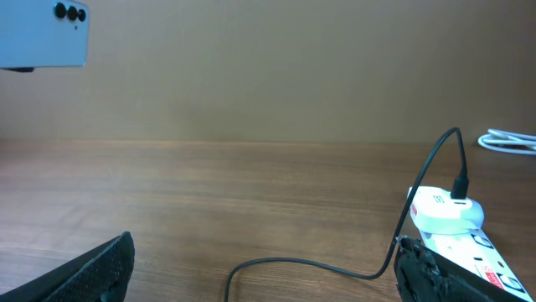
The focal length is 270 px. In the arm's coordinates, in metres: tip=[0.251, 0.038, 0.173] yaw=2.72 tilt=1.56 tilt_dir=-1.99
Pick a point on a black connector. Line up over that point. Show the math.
Black connector: pixel (458, 192)
Where the gripper would land: below the picture
Offset right in the picture ≈ 0.218 m
Offset up in the picture ≈ 0.194 m
Picture right, in the arm's axes = (cos(yaw), sin(yaw)) = (cos(2.72), sin(2.72)) = (-0.912, 0.409)
Picture up, in the arm's axes = (-sin(yaw), cos(yaw)) = (-0.409, -0.912)
Move = offset right * picture right + offset up * picture up = 0.218 * (-0.912, 0.409) + 0.194 * (-0.409, -0.912) = (-0.278, -0.088) m
Goal = tip + move = (0.251, 0.038) + (-0.278, -0.088) = (-0.027, -0.050) m
Length of the move = sqrt((-0.278)^2 + (-0.088)^2) = 0.292 m
Lined up before the move (within 0.02 m)? 0.292 >= 0.02, so no
